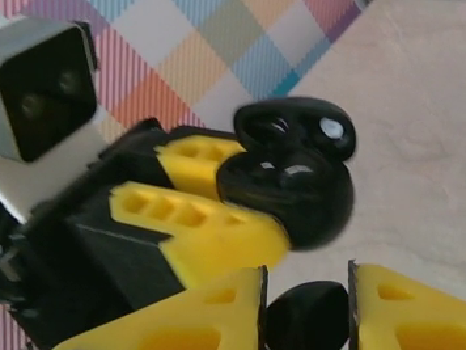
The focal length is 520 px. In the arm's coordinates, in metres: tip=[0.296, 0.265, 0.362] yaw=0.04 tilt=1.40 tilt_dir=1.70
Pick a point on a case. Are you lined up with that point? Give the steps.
Case: at (292, 192)
Going straight down, the gripper lands at: (307, 295)
Gap right in the picture ~ -0.023 m
Gap up in the picture ~ 0.062 m
Picture right, in the arm's axes = (cos(yaw), sin(yaw)) = (cos(0.04), sin(0.04)) = (0.999, 0.040)
Picture up, in the arm's axes = (-sin(yaw), cos(yaw)) = (-0.040, 0.999)
Move = gap right * picture right + gap up * picture up = -0.023 * (0.999, 0.040) + 0.062 * (-0.040, 0.999) = (-0.025, 0.061) m
New position = tip + move = (0.296, 0.265) + (-0.025, 0.061) = (0.271, 0.326) m
Distance to move = sqrt((-0.025)**2 + 0.061**2) = 0.066 m
Lined up (within 0.02 m)? 0.066 >= 0.02, so no
